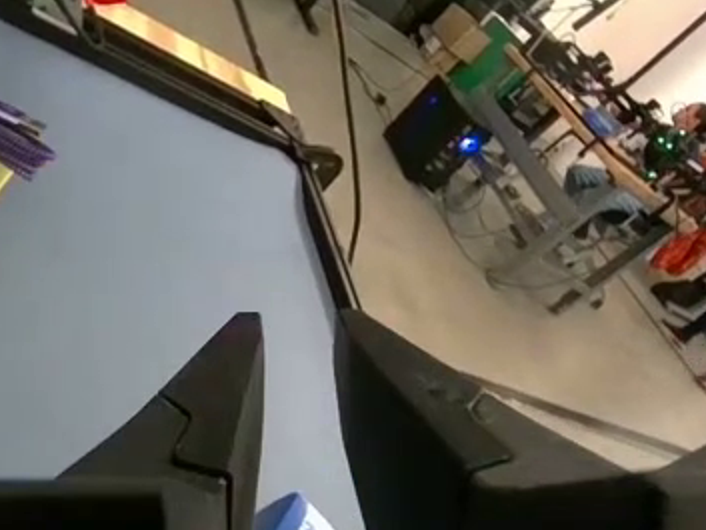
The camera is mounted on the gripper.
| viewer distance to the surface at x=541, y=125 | 148.3 inches |
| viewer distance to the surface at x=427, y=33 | 204.6 inches |
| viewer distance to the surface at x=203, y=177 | 23.7 inches |
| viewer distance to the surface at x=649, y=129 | 131.3 inches |
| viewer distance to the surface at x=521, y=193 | 149.7 inches |
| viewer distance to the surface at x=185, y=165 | 23.3 inches |
